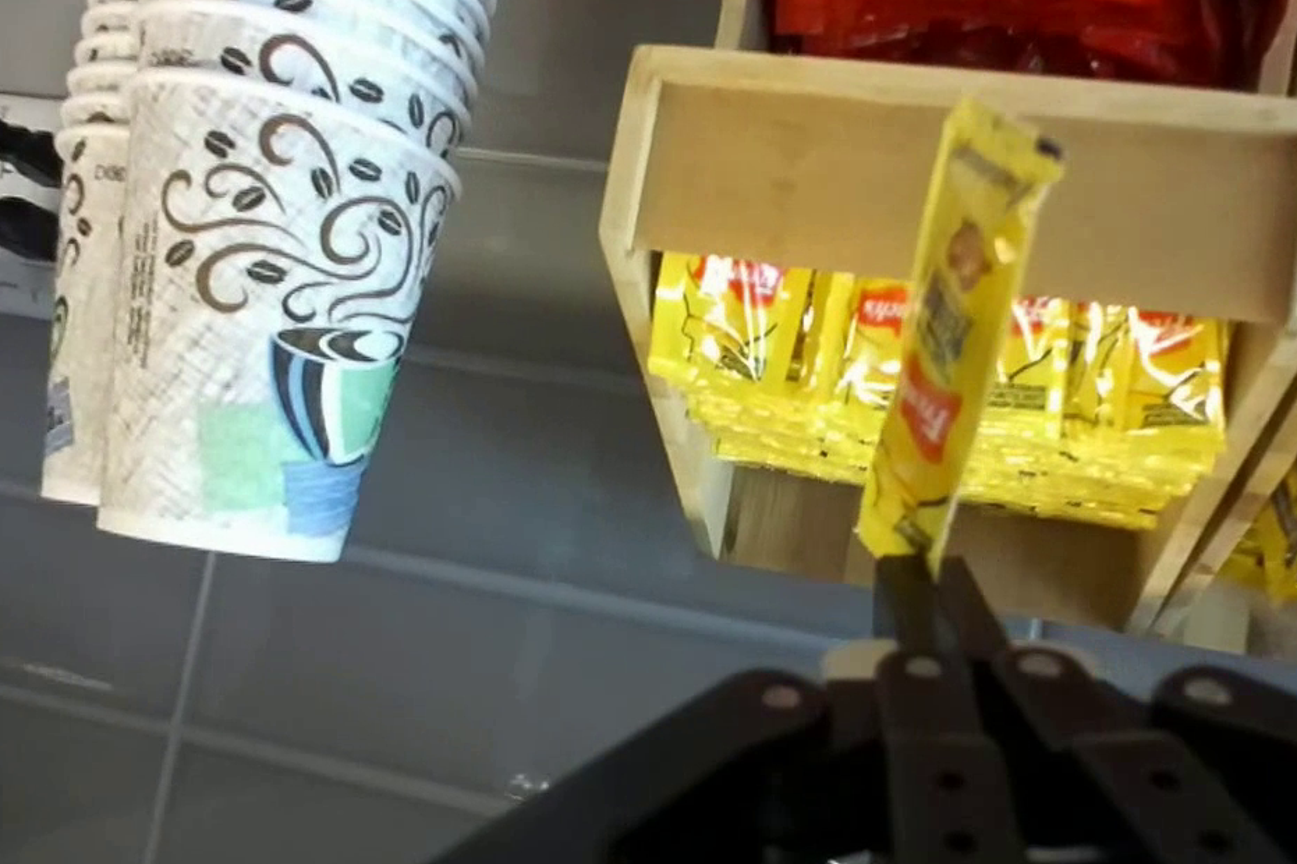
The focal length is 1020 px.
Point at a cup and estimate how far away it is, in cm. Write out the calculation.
Location: (283, 202)
Edge pixels: (242, 552), (299, 94)
Apparent size = √((299 − 242)² + (552 − 94)²) = 462 px
Actual size ≈ 11.5 cm
Distance from the camera = focal length × actual size / apparent size = 1020 × 11.5 / 462 = 25.4 cm
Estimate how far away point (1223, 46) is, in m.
0.281
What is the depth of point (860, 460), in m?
0.329
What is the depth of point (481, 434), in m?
0.493
